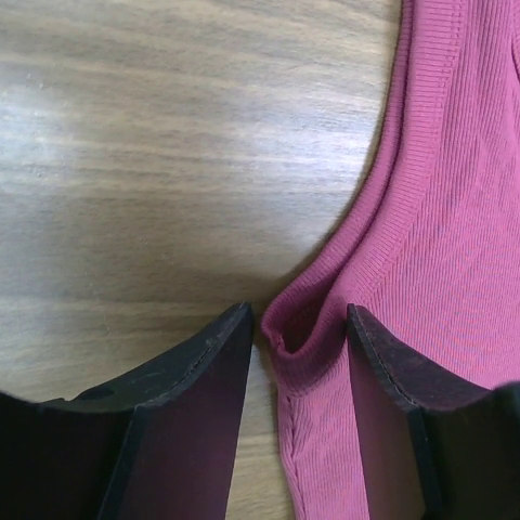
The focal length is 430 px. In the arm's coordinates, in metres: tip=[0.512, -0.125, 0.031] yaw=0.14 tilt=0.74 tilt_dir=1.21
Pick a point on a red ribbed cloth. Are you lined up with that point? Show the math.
Red ribbed cloth: at (496, 238)
Where the gripper would land if lowered vertically: (292, 307)
Gap right in the picture: about 0.092 m
Gap up in the picture: about 0.018 m
Picture right, in the arm's axes = (cos(yaw), sin(yaw)) = (cos(0.14), sin(0.14)) = (0.990, 0.140)
Picture up, in the arm's axes = (-sin(yaw), cos(yaw)) = (-0.140, 0.990)
Move = gap right * picture right + gap up * picture up = 0.092 * (0.990, 0.140) + 0.018 * (-0.140, 0.990) = (0.089, 0.031) m
New position = tip + move = (0.512, -0.125) + (0.089, 0.031) = (0.601, -0.094) m
Length of the move = sqrt(0.089^2 + 0.031^2) = 0.094 m
Lined up (within 0.02 m)? 0.094 >= 0.02, so no
